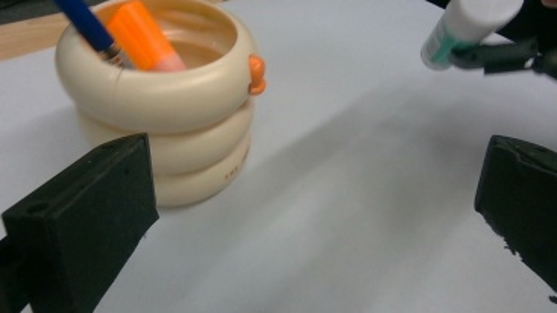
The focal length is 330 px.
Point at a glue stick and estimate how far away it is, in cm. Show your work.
Pixel: (483, 6)
Endpoints: (451, 0), (489, 33)
Size in pixels = √((489 − 451)² + (33 − 0)²) = 50 px
Actual size ≈ 2.4 cm
Depth = focal length × actual size ÷ size in pixels = 330 × 2.4 ÷ 50 = 15.8 cm
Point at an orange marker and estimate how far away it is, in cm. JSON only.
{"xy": [135, 31], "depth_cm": 19.0}
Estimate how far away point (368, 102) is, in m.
0.318
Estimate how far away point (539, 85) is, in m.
0.391
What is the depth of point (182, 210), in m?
0.210
